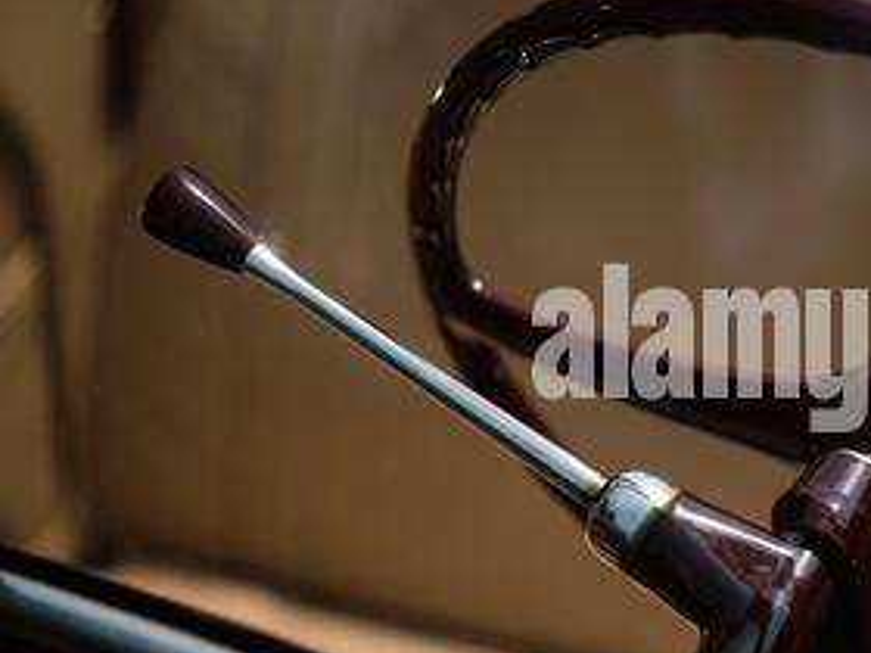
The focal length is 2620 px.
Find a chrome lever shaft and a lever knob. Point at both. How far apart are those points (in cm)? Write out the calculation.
Chrome lever shaft: at (437, 384), depth ≈ 82.2 cm
Lever knob: at (197, 219), depth ≈ 85.6 cm
Offset in the image plane ≈ 9.8 cm
Depth offset = 85.6 - 82.2 = 3.4 cm
Straight-line distance = sqrt(offset in the image plane^2 + depth offset^2) = sqrt(9.8^2 + 3.4^2) = 10.4 cm
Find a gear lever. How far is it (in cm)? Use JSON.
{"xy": [623, 523], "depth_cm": 77.4}
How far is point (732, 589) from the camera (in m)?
0.774
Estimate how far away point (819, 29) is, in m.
0.860
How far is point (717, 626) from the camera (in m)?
0.775
